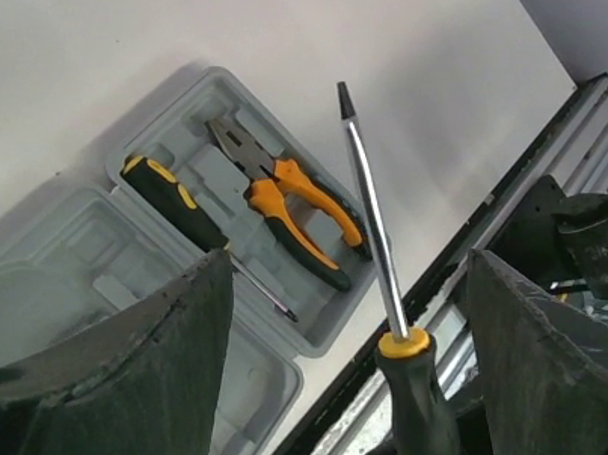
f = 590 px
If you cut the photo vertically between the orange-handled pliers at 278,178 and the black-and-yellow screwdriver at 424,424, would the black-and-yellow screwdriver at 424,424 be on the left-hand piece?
No.

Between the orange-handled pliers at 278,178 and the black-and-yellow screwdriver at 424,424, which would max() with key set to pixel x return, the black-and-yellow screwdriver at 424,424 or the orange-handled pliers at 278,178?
The black-and-yellow screwdriver.

